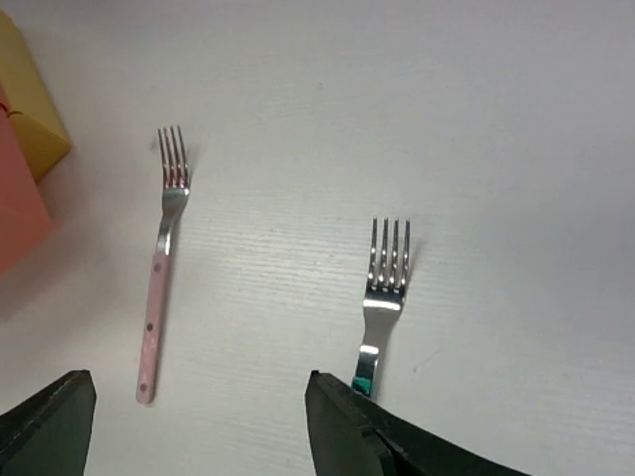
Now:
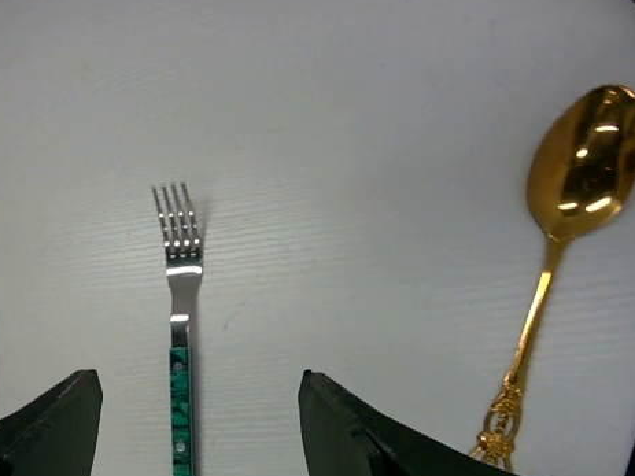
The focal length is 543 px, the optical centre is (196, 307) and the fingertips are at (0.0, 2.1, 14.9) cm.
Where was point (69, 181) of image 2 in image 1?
[280, 192]
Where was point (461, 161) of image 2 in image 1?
out of view
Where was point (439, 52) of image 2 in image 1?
out of view
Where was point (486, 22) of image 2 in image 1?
out of view
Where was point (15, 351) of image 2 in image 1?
[189, 340]
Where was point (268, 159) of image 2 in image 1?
[498, 216]
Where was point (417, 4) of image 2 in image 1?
out of view
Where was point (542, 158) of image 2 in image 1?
out of view
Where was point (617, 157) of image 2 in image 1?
out of view
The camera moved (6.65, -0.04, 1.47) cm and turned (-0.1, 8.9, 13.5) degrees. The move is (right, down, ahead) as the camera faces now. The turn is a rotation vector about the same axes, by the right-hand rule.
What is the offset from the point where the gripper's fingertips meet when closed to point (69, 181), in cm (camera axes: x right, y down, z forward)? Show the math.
Same point in image 1: (280, 192)
Lens distortion: small
With the camera's turn undone = (280, 192) rotated by (0.1, -8.9, -13.5) degrees = (167, 185)
Parallax in x = 167 − 69 = 98 px
Pixels from centre = 167 − 196 = -29 px
Depth = (focal length × move right − pixels from centre × move ahead) / parallax = (543 × 6.65 − (-29) × 1.47) / 98 = (3610.95 − (-42.63)) / 98 = 3653.58 / 98 = 37.3 cm
Right of the camera = (x − centre x) × depth / focal length = (69 − 196) × 37.3 / 543 = -8.7 cm
Down from the camera = (y − centre y) × depth / focal length = (181 − 307) × 37.3 / 543 = -8.7 cm
Offset = (right, down, depth) − fingertips = (-8.7, -8.7, 37.3) − (0.0, 2.1, 14.9) = (-8.7, -10.8, 22.4) cm
If I closed now, would that point be between the fingertips? no
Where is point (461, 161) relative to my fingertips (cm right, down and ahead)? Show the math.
Same point in image 1: out of view, so can't triangulate
Depth ≈ 27.8 cm
Right of the camera ≈ 13.7 cm
Down from the camera ≈ -7.6 cm
Offset = (right, down, depth) − fingertips = (13.7, -7.6, 27.8) − (0.0, 2.1, 14.9) = (13.7, -9.7, 12.9) cm
If I closed now, would that point be between the fingertips? no
